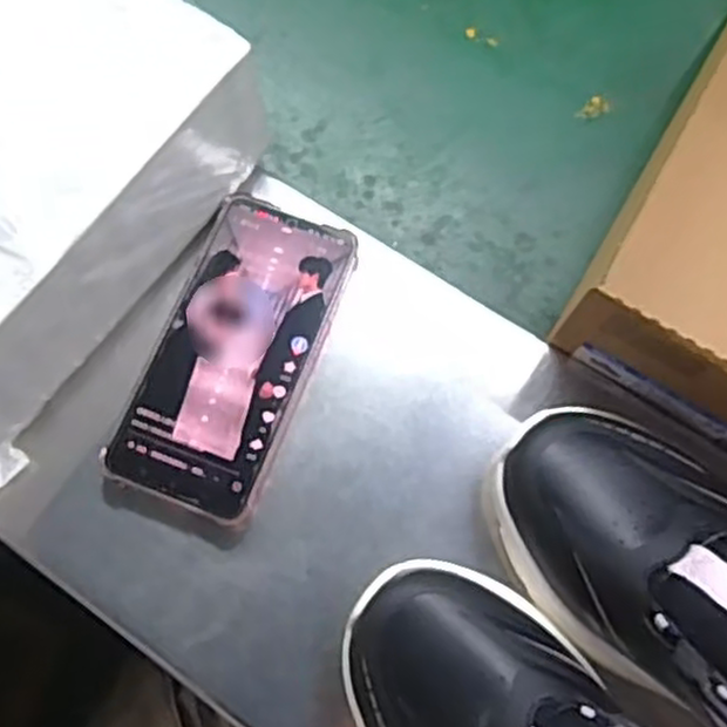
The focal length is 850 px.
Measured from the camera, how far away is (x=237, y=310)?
0.447m

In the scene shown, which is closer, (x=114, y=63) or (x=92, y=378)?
(x=114, y=63)

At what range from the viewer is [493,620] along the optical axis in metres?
0.377

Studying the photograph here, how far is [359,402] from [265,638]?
0.393 feet

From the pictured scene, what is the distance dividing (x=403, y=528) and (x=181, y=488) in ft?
0.361

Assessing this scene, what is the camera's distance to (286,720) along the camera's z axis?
0.410 m

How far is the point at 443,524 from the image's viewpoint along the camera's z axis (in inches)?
16.93

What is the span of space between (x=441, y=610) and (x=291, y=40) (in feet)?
1.190

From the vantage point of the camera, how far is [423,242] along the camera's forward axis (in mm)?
502

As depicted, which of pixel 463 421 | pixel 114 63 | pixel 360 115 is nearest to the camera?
pixel 114 63

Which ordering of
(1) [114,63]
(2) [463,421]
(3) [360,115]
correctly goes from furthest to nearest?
(3) [360,115]
(2) [463,421]
(1) [114,63]

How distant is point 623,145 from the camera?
1.698ft

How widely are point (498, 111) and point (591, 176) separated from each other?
2.76 inches

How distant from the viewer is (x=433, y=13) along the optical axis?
0.541 m

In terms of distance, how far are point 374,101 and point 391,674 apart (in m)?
0.331

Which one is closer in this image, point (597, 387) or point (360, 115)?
point (597, 387)

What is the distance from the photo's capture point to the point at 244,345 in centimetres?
44.1

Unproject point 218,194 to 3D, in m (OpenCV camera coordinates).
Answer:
(-0.079, -0.093, 0.459)

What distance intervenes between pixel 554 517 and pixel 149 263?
0.233 metres

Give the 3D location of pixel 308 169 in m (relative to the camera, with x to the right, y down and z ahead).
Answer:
(-0.033, -0.119, 0.515)

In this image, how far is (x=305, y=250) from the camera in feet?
1.491

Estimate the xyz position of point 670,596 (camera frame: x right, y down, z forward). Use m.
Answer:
(0.121, 0.090, 0.348)

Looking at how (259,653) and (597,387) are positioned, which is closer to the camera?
(259,653)
